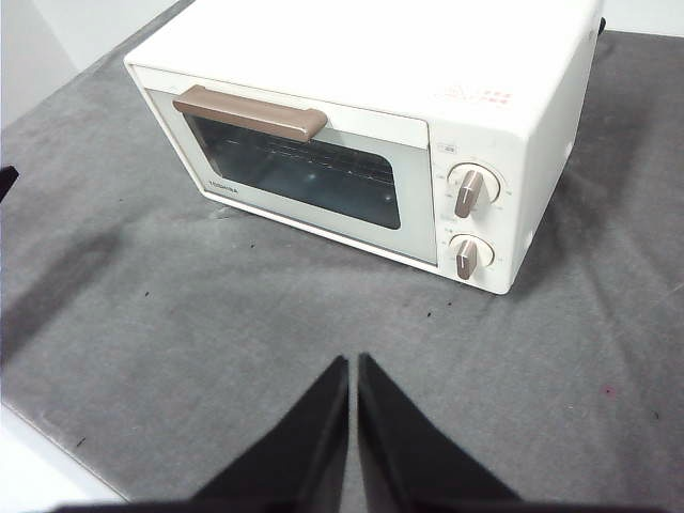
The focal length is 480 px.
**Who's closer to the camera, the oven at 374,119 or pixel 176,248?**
the oven at 374,119

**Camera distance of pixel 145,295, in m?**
0.53 metres

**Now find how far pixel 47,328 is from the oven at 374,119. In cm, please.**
42 centimetres

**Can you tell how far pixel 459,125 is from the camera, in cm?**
30 centimetres

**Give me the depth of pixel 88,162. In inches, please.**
27 inches

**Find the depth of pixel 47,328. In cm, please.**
52 centimetres

